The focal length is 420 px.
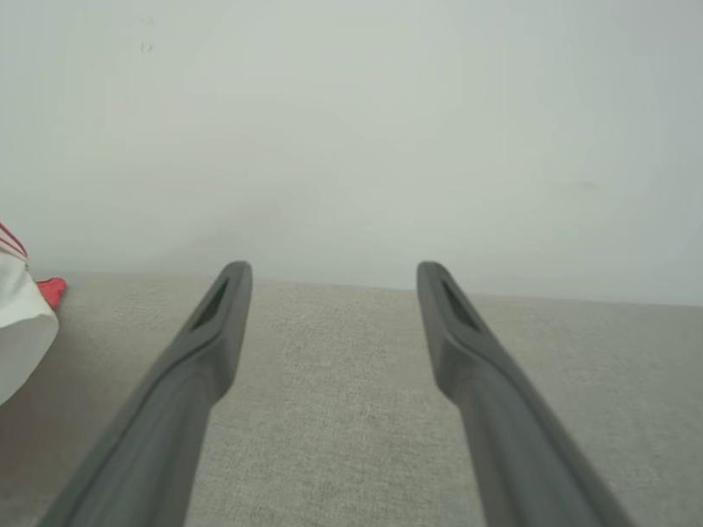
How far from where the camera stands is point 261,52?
50.2 cm

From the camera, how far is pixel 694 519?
8.09 inches

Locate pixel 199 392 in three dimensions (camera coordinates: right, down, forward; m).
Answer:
(-0.028, 0.023, 0.075)

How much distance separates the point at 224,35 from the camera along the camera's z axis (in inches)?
19.73

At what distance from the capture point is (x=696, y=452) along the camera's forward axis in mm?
240

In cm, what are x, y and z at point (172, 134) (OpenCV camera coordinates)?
(-25.1, -18.1, 56.9)

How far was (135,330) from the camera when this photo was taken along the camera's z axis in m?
0.36

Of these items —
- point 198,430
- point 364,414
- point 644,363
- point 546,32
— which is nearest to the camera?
point 198,430

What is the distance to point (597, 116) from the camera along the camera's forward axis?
18.58 inches

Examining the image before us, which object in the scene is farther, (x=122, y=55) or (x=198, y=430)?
(x=122, y=55)

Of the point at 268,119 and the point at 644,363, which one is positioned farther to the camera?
the point at 268,119

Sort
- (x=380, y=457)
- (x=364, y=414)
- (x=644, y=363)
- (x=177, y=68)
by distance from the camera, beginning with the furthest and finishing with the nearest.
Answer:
(x=177, y=68), (x=644, y=363), (x=364, y=414), (x=380, y=457)

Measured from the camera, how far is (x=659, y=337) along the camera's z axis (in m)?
0.34

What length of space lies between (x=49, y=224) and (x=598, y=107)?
0.83 meters

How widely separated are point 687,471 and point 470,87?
0.41 meters

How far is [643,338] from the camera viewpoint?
0.34m

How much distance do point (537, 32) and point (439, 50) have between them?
103mm

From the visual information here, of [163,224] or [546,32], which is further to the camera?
[163,224]

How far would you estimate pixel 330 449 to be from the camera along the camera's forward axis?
244mm

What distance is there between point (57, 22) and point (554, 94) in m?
0.65

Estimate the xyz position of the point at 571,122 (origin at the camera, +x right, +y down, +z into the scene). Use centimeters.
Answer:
(24.9, -16.0, 47.9)

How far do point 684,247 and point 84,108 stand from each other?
0.82 metres

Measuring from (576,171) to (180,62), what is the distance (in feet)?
1.68
